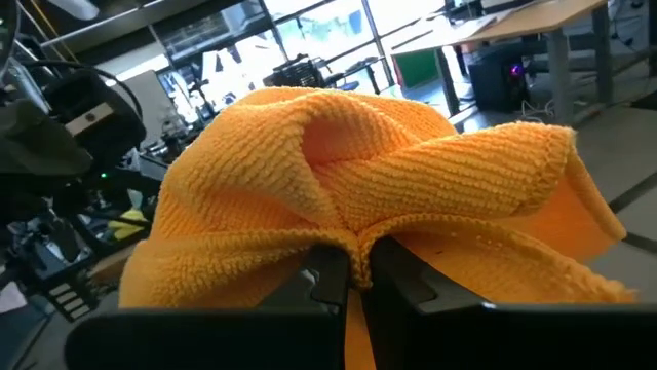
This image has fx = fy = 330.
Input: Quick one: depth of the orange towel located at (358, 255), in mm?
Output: 89 mm
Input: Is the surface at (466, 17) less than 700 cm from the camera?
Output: Yes
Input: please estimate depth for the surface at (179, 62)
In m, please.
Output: 3.941 m
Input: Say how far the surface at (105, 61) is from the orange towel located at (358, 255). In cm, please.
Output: 483.9 cm
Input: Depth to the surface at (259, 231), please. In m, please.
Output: 0.091 m
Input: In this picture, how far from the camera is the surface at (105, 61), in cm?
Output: 389.5 cm
